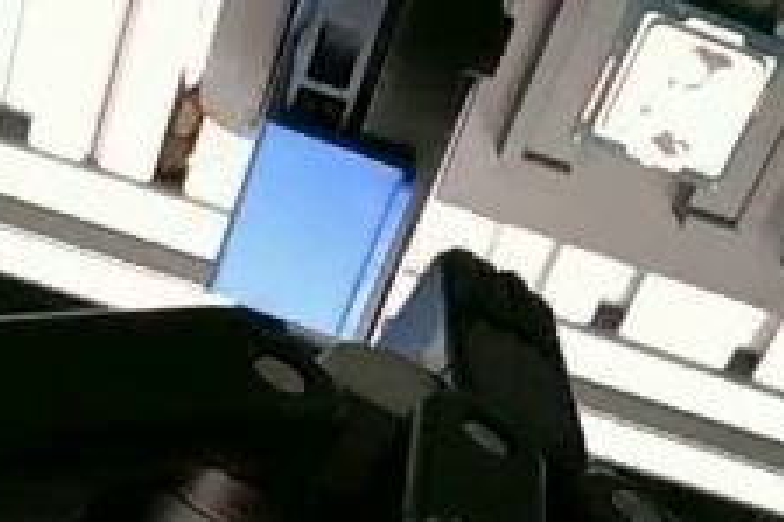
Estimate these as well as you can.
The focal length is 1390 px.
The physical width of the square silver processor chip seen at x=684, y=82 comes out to 3.4 centimetres.
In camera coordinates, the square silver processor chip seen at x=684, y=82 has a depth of 31.3 centimetres.
